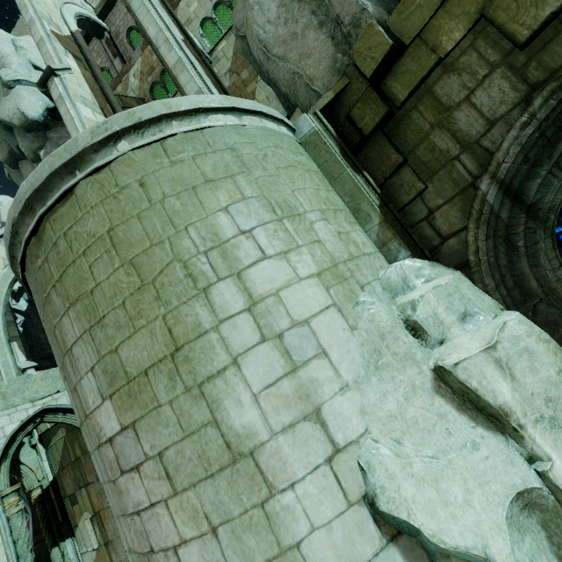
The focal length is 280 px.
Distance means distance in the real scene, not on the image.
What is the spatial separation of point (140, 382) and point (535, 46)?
5944 millimetres

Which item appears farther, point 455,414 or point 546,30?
point 546,30

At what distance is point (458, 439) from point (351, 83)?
17.2 feet

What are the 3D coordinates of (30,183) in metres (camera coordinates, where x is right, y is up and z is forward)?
(-3.03, 1.18, 3.39)

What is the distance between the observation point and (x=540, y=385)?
94.5 inches

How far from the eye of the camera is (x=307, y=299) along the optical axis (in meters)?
2.95

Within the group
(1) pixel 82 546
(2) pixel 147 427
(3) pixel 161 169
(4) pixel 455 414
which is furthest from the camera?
(1) pixel 82 546

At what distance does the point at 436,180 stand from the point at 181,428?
4847 mm

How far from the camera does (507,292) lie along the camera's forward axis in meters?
4.18

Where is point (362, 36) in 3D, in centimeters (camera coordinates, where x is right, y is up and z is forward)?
(124, 375, 430)

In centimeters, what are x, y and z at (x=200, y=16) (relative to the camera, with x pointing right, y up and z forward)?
(-415, 1366, 1450)

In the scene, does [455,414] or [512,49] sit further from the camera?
[512,49]

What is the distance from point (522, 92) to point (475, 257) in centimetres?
215

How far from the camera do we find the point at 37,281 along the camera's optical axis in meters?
3.67

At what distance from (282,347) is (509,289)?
3.65m

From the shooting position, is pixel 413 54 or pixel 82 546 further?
pixel 82 546

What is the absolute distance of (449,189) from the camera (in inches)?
171

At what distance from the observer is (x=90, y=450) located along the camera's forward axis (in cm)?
345

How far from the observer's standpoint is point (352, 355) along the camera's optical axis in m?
2.84

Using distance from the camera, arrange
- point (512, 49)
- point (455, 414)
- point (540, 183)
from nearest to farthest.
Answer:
point (455, 414) < point (512, 49) < point (540, 183)

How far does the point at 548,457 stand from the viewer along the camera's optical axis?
2.26 metres

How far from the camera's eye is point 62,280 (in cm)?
330

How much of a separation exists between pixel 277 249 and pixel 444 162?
3.18m
